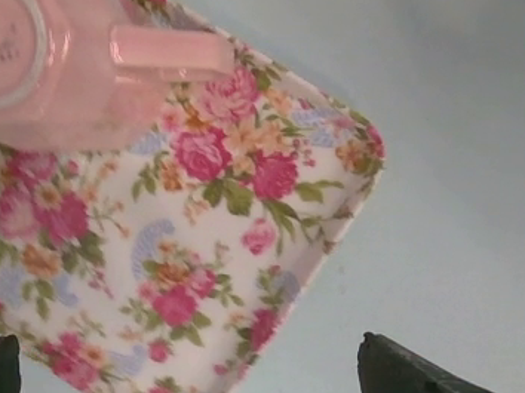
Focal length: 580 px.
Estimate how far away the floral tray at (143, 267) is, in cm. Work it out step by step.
True span ≈ 21.3 cm
Edge pixels: (40, 360), (255, 51)
Span in pixels = √((255 - 40)² + (360 - 51)²) = 376 px
Distance from the camera = focal length · true span / span in pixels = 580 · 21.3 / 376 = 32.9 cm
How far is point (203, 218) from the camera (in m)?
0.319
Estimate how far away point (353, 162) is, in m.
0.295
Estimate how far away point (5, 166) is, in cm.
33.5
